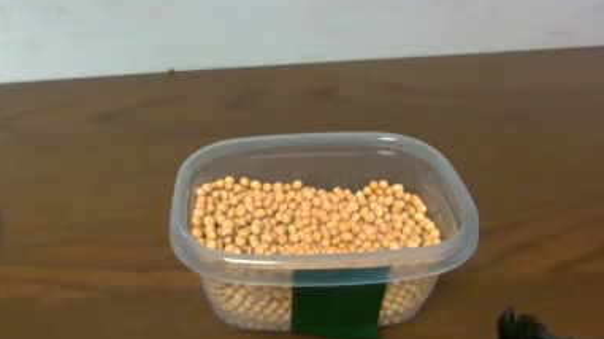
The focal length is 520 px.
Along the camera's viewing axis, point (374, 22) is 24 in out.
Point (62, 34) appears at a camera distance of 22 in.
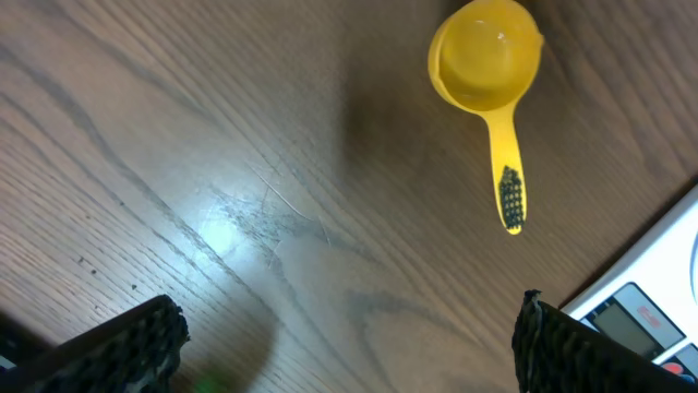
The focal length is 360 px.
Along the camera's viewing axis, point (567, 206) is 10 in out.
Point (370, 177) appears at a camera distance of 10 in.
